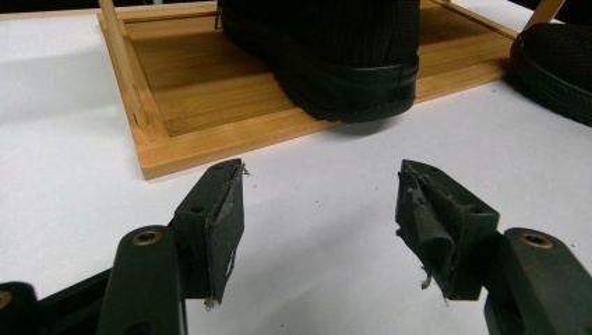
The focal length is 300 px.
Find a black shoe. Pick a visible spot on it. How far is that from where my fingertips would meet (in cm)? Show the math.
Where the fingertips would meet: pixel (321, 187), depth ≈ 11.4 cm
Black shoe: pixel (552, 48), depth ≈ 27.5 cm
Forward = object depth - fingertip depth = 27.5 - 11.4 = 16.1 cm
Right of the fingertips ≈ 22.4 cm
Down from the fingertips ≈ -11.7 cm
Total distance = sqrt(forward^2 + right^2 + down^2) = sqrt(16.1^2 + 22.4^2 + (-11.7)^2) = 30.0 cm
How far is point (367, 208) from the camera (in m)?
0.178
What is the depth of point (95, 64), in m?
0.249
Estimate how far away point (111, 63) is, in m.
0.253
